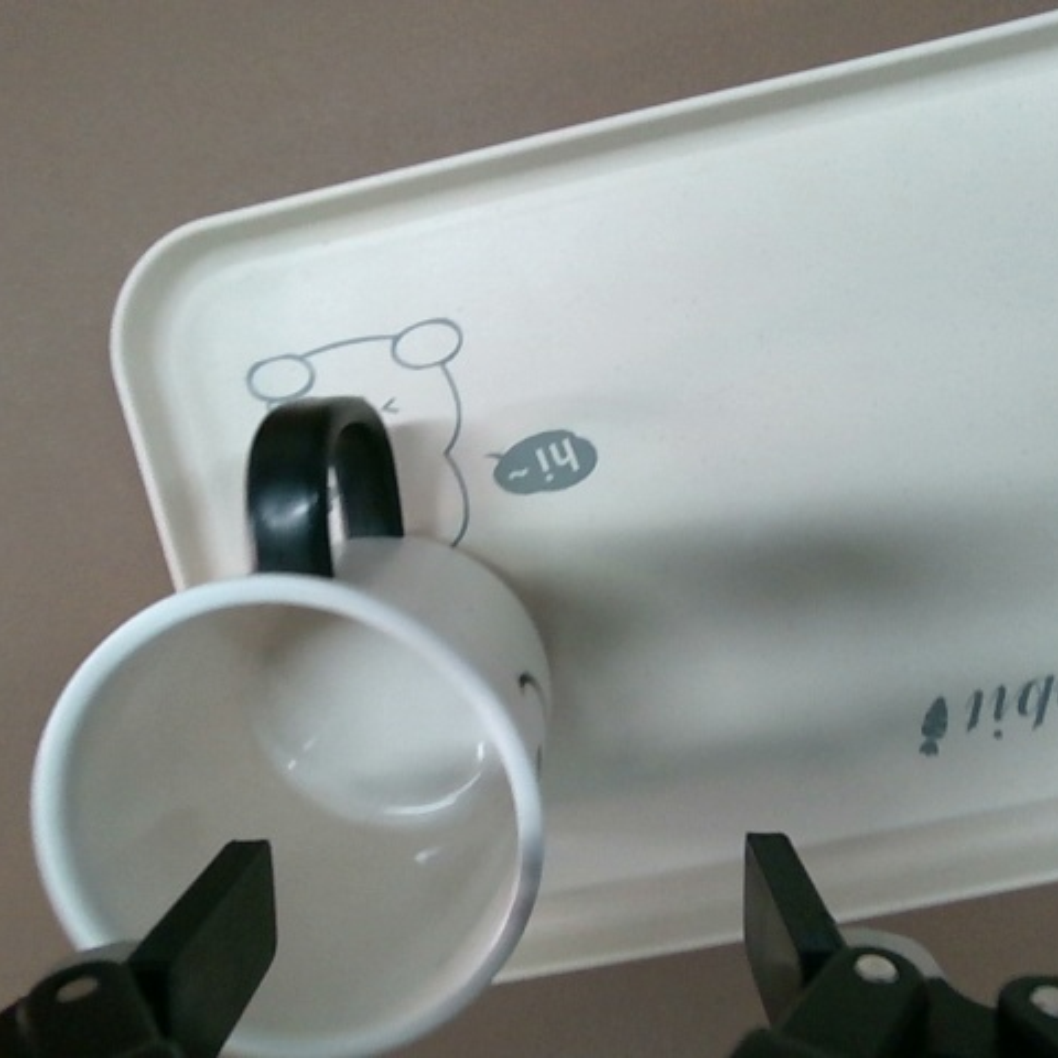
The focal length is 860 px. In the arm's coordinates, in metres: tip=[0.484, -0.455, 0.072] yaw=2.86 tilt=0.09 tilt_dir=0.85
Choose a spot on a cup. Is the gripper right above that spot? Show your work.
Cup: at (336, 704)
Going straight down, the gripper lands at: (513, 861)
Gap right in the image ≈ -0.057 m
Gap up in the image ≈ 0.004 m
Image right, in the arm's axes = (cos(yaw), sin(yaw)) = (cos(2.86), sin(2.86)) = (-0.961, 0.278)
Image up, in the arm's axes = (-sin(yaw), cos(yaw)) = (-0.278, -0.961)
Move = gap right · image right + gap up · image up = -0.057 · (-0.961, 0.278) + 0.004 · (-0.278, -0.961) = (0.054, -0.020) m
New position = tip + move = (0.484, -0.455) + (0.054, -0.020) = (0.538, -0.475) m
Distance to move = √(0.054² + (-0.020)²) = 0.058 m
Lined up (within 0.02 m)? 0.058 ≥ 0.02, so no
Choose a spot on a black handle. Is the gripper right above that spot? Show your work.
Black handle: at (307, 439)
Going straight down, the gripper lands at: (513, 861)
Gap right in the image ≈ -0.040 m
Gap up in the image ≈ 0.080 m
Image right, in the arm's axes = (cos(yaw), sin(yaw)) = (cos(2.86), sin(2.86)) = (-0.961, 0.278)
Image up, in the arm's axes = (-sin(yaw), cos(yaw)) = (-0.278, -0.961)
Move = gap right · image right + gap up · image up = -0.040 · (-0.961, 0.278) + 0.080 · (-0.278, -0.961) = (0.016, -0.088) m
New position = tip + move = (0.484, -0.455) + (0.016, -0.088) = (0.500, -0.543) m
Distance to move = √(0.016² + (-0.088)²) = 0.089 m
Lined up (within 0.02 m)? 0.089 ≥ 0.02, so no
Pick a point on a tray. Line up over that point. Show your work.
Tray: at (836, 386)
Going straight down, the gripper lands at: (513, 861)
Gap right in the image ≈ 0.080 m
Gap up in the image ≈ 0.090 m
Image right, in the arm's axes = (cos(yaw), sin(yaw)) = (cos(2.86), sin(2.86)) = (-0.961, 0.278)
Image up, in the arm's axes = (-sin(yaw), cos(yaw)) = (-0.278, -0.961)
Move = gap right · image right + gap up · image up = 0.080 · (-0.961, 0.278) + 0.090 · (-0.278, -0.961) = (-0.102, -0.064) m
New position = tip + move = (0.484, -0.455) + (-0.102, -0.064) = (0.382, -0.519) m
Distance to move = √((-0.102)² + (-0.064)²) = 0.120 m
Lined up to begin with (within 0.02 m)? 0.120 ≥ 0.02, so no
